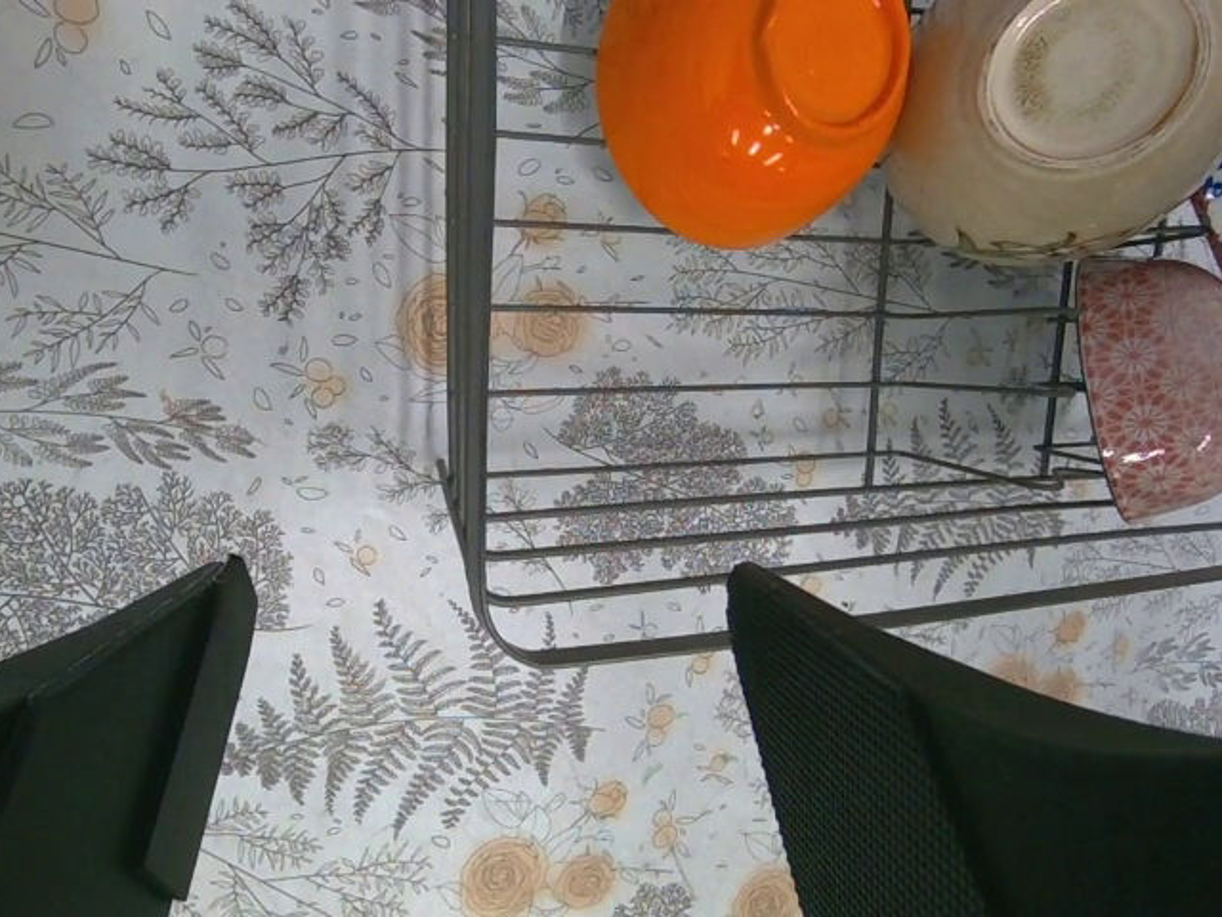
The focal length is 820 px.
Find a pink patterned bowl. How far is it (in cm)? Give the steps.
Pixel: (1186, 348)
Edge pixels: (1171, 260), (1212, 495)
Span in pixels = sqrt((1212 - 1171)**2 + (495 - 260)**2) = 239 px
Actual span ~ 9.3 cm
Depth = focal length * actual span / span in pixels = 820 * 9.3 / 239 = 31.9 cm
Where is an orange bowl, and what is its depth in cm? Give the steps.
Pixel: (747, 86)
Edge pixels: (602, 124), (894, 124)
Span in pixels = 894 - 602 = 292 px
Actual span ~ 9.8 cm
Depth = focal length * actual span / span in pixels = 820 * 9.8 / 292 = 27.5 cm
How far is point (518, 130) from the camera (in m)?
0.309
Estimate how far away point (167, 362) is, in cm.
28.2
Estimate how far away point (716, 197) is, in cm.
28.3
